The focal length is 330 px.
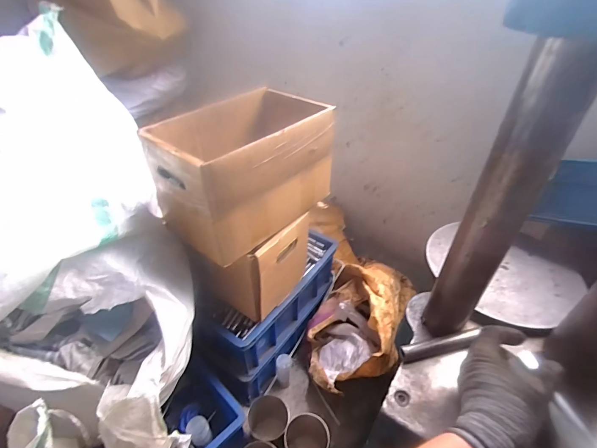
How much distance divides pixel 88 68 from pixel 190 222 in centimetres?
54.1

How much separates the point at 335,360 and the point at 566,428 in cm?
54.3

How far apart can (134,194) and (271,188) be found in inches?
18.95

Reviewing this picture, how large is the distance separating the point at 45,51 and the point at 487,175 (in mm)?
868

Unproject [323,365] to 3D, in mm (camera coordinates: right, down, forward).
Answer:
(66, 374, 863)

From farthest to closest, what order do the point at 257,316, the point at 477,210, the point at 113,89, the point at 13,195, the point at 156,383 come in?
the point at 113,89
the point at 257,316
the point at 13,195
the point at 156,383
the point at 477,210

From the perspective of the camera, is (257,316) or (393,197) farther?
(393,197)

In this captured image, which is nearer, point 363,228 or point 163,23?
point 163,23

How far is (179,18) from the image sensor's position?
1026mm

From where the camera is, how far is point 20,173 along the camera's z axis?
56.2cm

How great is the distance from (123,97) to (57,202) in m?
0.622

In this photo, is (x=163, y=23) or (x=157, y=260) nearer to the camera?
(x=157, y=260)

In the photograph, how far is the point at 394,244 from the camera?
3.903ft

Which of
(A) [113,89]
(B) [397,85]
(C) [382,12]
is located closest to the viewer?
(C) [382,12]

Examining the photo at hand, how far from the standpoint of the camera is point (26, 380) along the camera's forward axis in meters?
0.424

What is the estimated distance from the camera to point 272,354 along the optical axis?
32.37 inches

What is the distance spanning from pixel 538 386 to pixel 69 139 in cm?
92.6

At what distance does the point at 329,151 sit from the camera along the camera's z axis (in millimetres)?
640

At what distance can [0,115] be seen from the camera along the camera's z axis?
1.912 ft

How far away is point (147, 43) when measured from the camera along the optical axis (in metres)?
0.999

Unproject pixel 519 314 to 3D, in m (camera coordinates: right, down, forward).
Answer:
(0.358, 0.146, 0.528)

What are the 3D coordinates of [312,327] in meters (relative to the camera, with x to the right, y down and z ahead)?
(0.038, 0.287, 0.905)

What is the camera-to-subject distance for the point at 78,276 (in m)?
0.476
